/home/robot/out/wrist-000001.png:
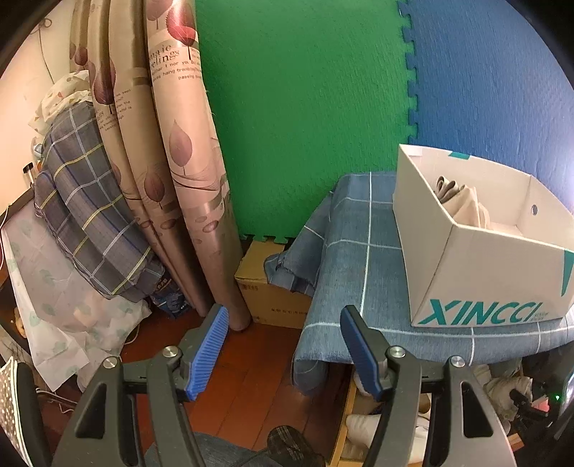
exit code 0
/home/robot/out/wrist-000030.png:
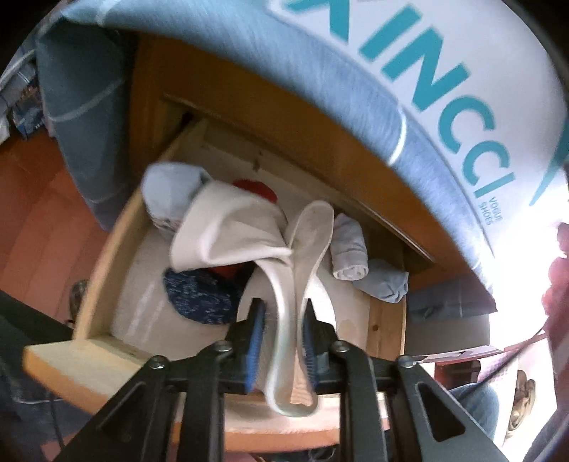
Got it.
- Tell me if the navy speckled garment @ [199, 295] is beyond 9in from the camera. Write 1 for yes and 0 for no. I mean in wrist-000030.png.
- 0
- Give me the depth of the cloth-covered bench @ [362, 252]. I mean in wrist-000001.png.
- 10.5in
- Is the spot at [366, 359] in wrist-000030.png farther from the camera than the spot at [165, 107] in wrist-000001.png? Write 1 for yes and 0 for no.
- 0
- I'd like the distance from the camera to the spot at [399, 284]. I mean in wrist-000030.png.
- 10.5in
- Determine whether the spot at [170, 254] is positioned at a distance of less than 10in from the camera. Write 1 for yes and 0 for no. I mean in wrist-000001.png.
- 0
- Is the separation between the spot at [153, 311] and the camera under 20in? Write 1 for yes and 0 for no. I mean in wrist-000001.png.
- 0
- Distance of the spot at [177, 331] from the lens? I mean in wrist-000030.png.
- 7.3in
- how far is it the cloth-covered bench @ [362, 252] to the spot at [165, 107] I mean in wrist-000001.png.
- 16.9in
